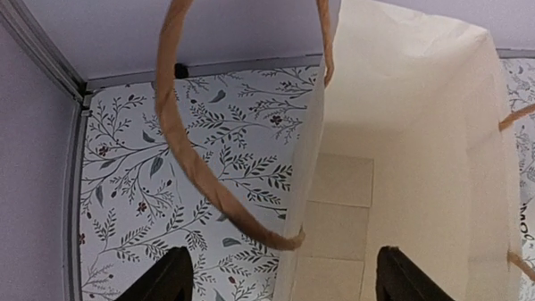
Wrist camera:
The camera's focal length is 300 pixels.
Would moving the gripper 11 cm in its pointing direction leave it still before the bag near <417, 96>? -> yes
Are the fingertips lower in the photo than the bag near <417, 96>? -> Yes.
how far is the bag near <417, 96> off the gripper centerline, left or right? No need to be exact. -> My estimate is 0.12 m to the right.
